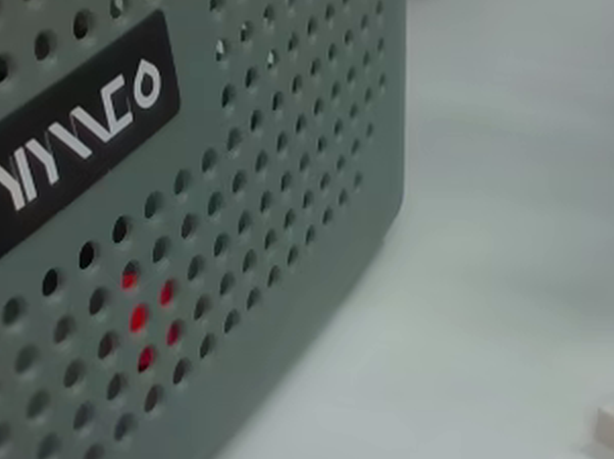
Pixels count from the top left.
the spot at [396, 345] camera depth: 33.4 cm
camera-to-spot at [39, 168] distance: 21.3 cm
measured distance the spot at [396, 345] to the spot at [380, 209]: 4.5 cm
